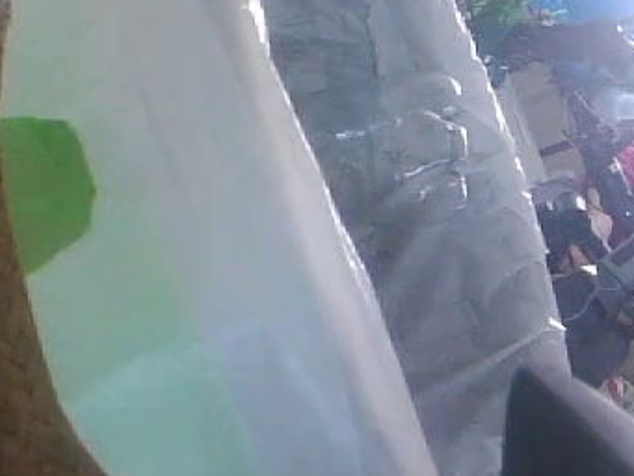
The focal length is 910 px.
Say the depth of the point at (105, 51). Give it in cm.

17.8 centimetres.

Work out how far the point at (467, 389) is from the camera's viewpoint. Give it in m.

0.367 metres.

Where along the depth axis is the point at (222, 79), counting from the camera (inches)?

6.6 inches.

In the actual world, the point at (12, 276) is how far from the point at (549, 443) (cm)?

14.5 centimetres.

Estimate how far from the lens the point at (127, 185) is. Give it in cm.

16.7 centimetres.

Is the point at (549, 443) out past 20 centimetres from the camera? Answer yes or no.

No.

